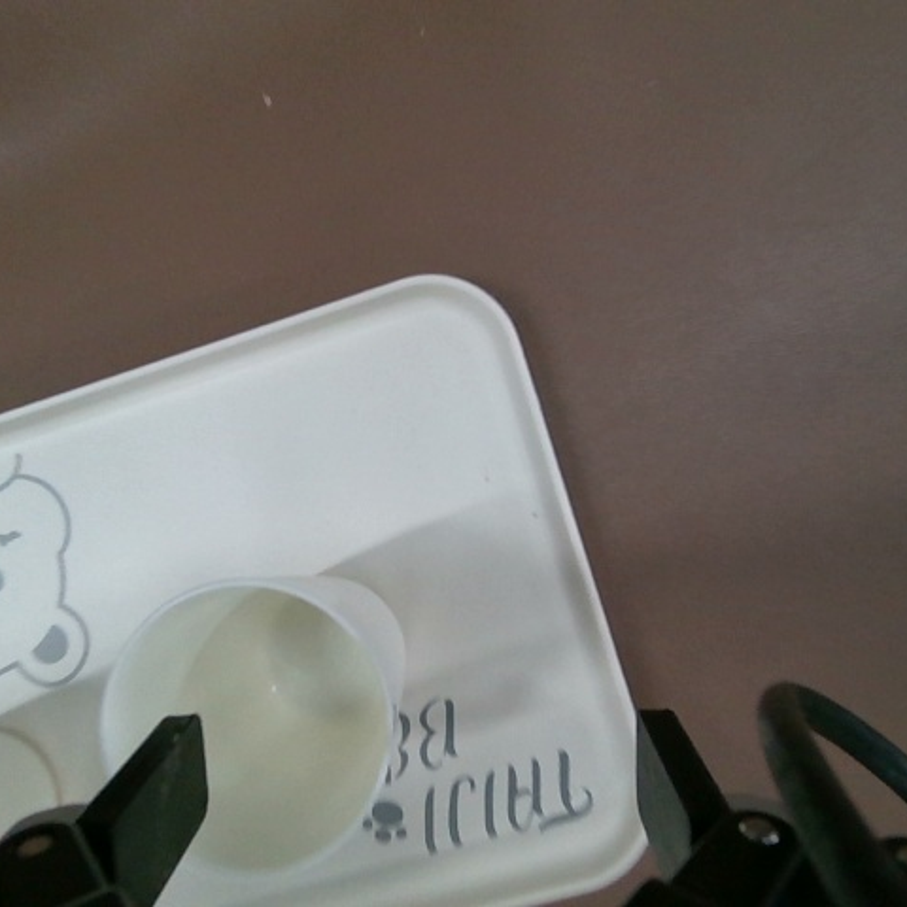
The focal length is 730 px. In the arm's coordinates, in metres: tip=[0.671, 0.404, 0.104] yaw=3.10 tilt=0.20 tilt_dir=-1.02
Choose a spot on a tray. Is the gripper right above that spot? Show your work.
Tray: pixel (359, 439)
Where the gripper would land: (466, 635)
Error right in the picture ≈ -0.038 m
Error up in the picture ≈ 0.071 m
Picture right, in the arm's axes = (cos(yaw), sin(yaw)) = (cos(3.10), sin(3.10)) = (-0.999, 0.042)
Picture up, in the arm's axes = (-sin(yaw), cos(yaw)) = (-0.042, -0.999)
Move = error right × picture right + error up × picture up = -0.038 × (-0.999, 0.042) + 0.071 × (-0.042, -0.999) = (0.035, -0.073) m
Goal = tip + move = (0.671, 0.404) + (0.035, -0.073) = (0.706, 0.331) m
Length of the move = √(0.035² + (-0.073)²) = 0.081 m
Lined up (within 0.02 m)? 0.081 ≥ 0.02, so no
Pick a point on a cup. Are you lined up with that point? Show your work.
Cup: pixel (288, 666)
Where the gripper would land: (466, 635)
Error right in the picture ≈ -0.067 m
Error up in the picture ≈ -0.012 m
Picture right, in the arm's axes = (cos(yaw), sin(yaw)) = (cos(3.10), sin(3.10)) = (-0.999, 0.042)
Picture up, in the arm's axes = (-sin(yaw), cos(yaw)) = (-0.042, -0.999)
Move = error right × picture right + error up × picture up = -0.067 × (-0.999, 0.042) + (-0.012) × (-0.042, -0.999) = (0.067, 0.009) m
Goal = tip + move = (0.671, 0.404) + (0.067, 0.009) = (0.738, 0.413) m
Length of the move = √(0.067² + 0.009²) = 0.068 m
Lined up (within 0.02 m)? 0.068 ≥ 0.02, so no
